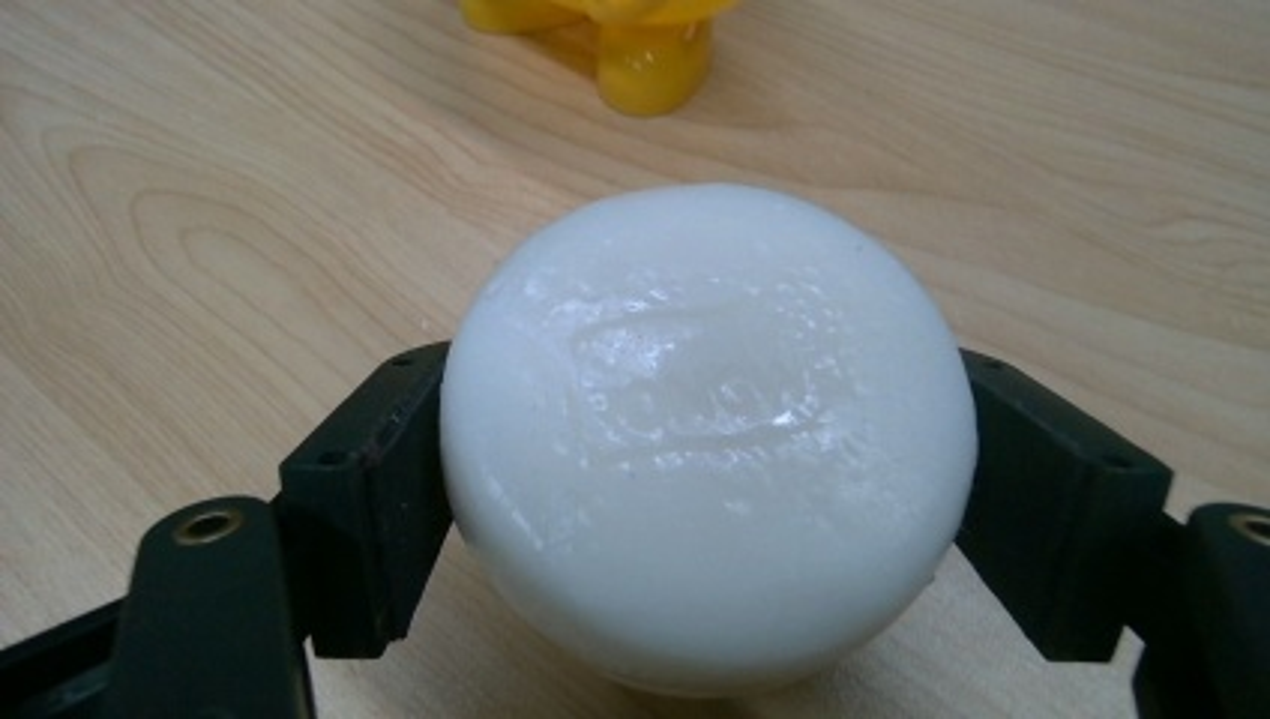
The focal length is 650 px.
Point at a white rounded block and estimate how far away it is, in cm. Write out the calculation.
Pixel: (708, 411)
Opposite edges: (444, 440), (974, 440)
Apparent size = 974 - 444 = 530 px
Physical size ~ 6.2 cm
Depth = focal length * physical size / apparent size = 650 * 6.2 / 530 = 7.6 cm
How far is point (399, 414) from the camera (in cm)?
7.7
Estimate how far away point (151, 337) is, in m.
0.15
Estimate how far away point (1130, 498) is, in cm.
6.6
